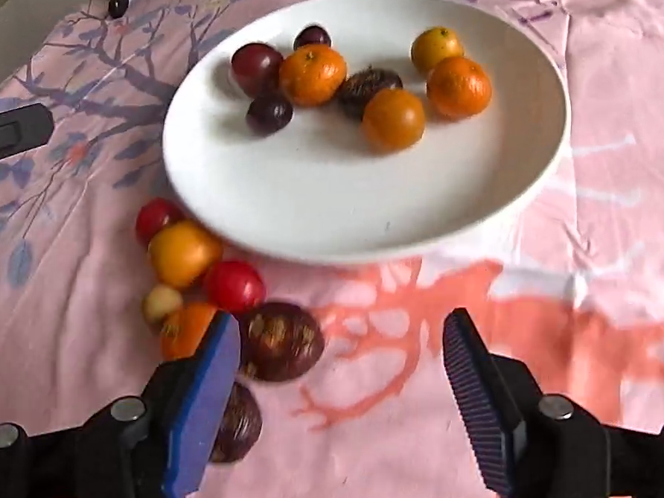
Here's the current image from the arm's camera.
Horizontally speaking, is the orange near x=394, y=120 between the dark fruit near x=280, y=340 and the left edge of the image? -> No
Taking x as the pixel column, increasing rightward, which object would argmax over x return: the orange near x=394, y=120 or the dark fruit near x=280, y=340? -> The orange
